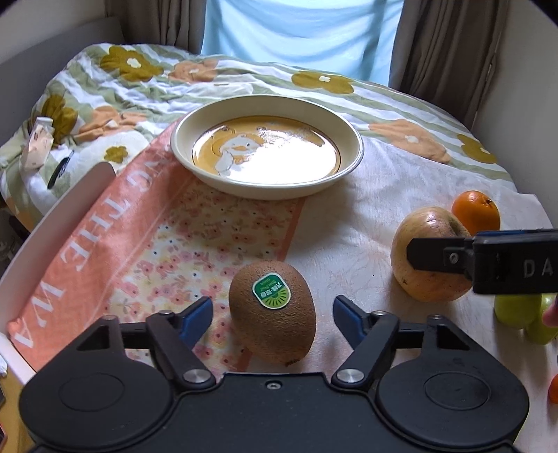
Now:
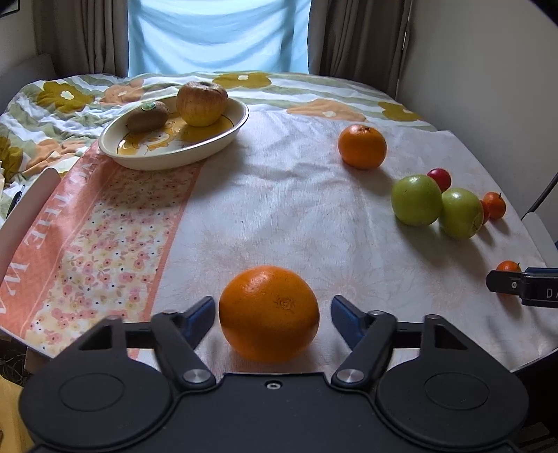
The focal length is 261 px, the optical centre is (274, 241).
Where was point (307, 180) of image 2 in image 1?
hidden
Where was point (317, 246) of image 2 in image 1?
hidden
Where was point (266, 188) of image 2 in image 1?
[379, 256]
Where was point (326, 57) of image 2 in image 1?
[409, 73]
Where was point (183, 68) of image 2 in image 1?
[261, 57]
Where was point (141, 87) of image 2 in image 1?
[214, 68]
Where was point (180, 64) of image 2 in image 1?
[258, 52]
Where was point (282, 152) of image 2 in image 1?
[394, 204]
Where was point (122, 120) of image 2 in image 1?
[201, 113]
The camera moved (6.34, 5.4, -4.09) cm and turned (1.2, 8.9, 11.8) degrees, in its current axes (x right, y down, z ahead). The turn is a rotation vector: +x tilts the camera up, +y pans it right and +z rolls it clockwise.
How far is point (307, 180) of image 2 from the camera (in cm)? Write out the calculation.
Match in image 1: hidden, so can't triangulate
Depth ≈ 26.9 cm
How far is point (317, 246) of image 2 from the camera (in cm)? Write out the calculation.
Match in image 1: hidden, so can't triangulate
Depth ≈ 21.3 cm
